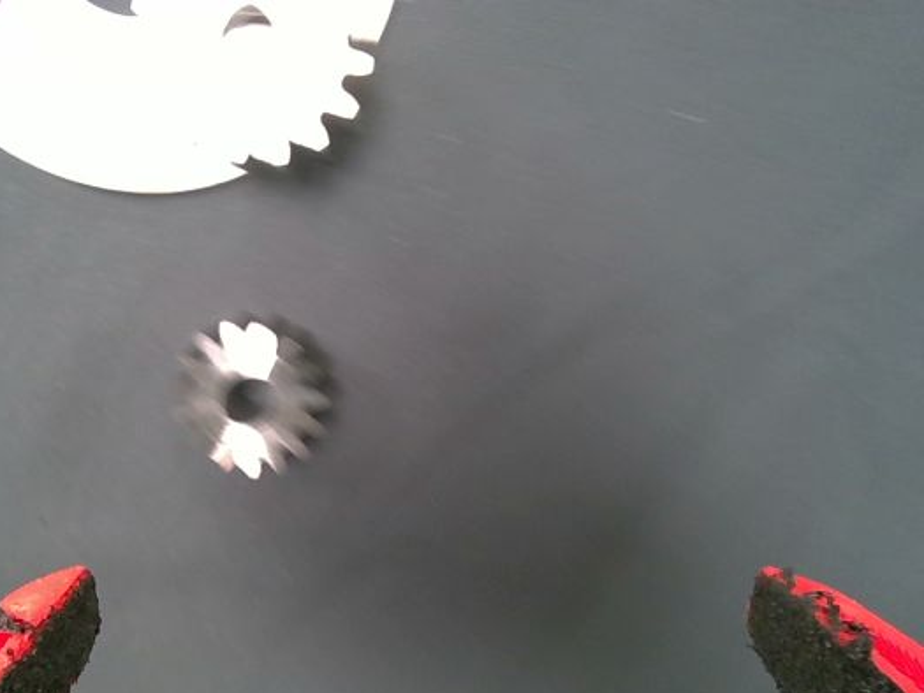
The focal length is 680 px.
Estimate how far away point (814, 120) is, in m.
0.177
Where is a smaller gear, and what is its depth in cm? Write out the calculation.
Pixel: (257, 400)
Opposite edges: (184, 403), (327, 393)
Apparent size = √((327 - 184)² + (403 - 393)²) = 143 px
Real size ≈ 4.0 cm
Depth = focal length · real size / apparent size = 680 · 4.0 / 143 = 19.0 cm
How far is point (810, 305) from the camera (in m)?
0.189
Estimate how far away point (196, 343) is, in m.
0.197
